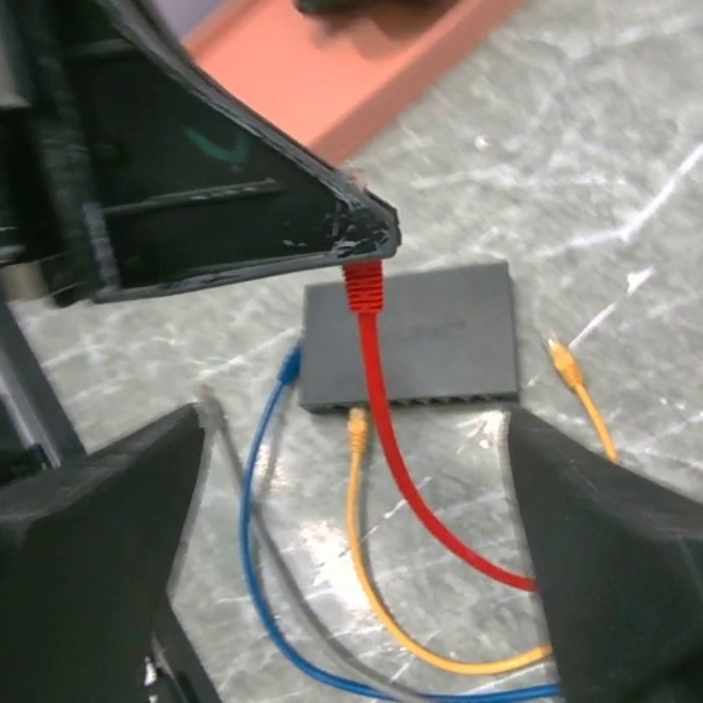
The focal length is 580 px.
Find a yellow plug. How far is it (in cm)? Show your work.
Position in the image: (561, 358)
Edge pixels: (548, 337), (581, 387)
Apparent span = sqrt((581 - 548)^2 + (387 - 337)^2) = 60 px
Physical span ≈ 4.2 cm
Depth = focal length * physical span / apparent span = 580 * 4.2 / 60 = 40.6 cm
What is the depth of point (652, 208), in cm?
42.8
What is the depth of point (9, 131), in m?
0.140
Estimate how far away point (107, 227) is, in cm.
15.1
